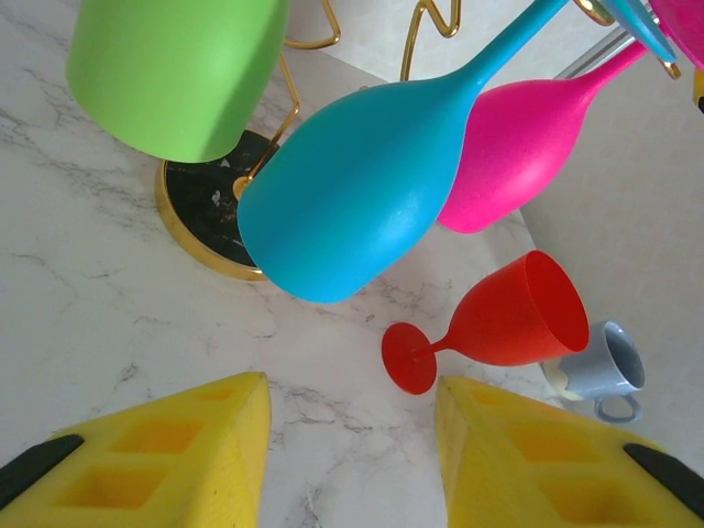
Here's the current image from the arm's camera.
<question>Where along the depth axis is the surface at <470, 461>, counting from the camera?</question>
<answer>About 7 cm.</answer>
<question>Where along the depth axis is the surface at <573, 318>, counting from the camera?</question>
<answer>About 35 cm.</answer>
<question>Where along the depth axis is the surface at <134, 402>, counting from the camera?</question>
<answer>About 28 cm.</answer>
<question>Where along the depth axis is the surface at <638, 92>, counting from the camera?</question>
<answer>About 68 cm.</answer>
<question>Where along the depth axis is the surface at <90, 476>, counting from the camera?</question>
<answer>About 6 cm.</answer>
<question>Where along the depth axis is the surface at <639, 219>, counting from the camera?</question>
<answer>About 67 cm.</answer>
